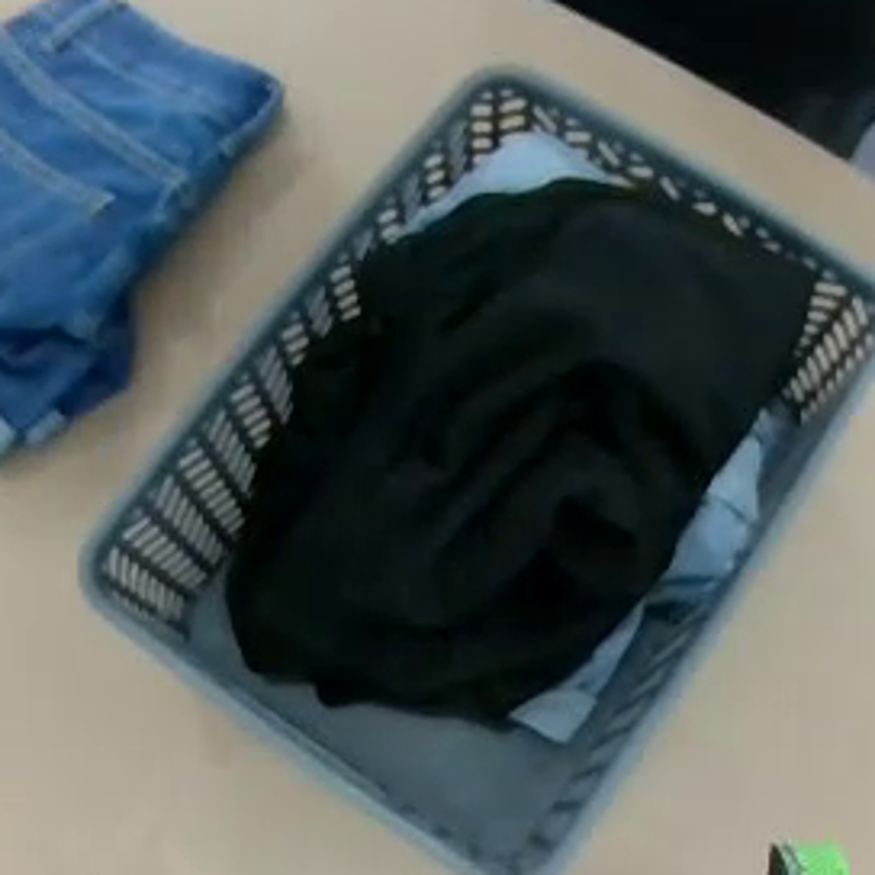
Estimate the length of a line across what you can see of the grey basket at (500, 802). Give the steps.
Physical span ≈ 32.2 cm
Edge pixels: (296, 747), (691, 167)
Span in pixels = sqrt((691 - 296)^2 + (747 - 167)^2) = 702 px
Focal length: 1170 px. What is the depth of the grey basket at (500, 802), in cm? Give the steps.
Distance = focal length * physical span / span in pixels = 1170 * 32.2 / 702 = 53.7 cm
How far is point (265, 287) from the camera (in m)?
0.60
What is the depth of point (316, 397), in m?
0.50
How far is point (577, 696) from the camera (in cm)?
54.8
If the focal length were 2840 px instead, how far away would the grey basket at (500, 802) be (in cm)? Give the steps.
Distance = focal length * physical span / span in pixels = 2840 * 32.2 / 702 = 130.3 cm
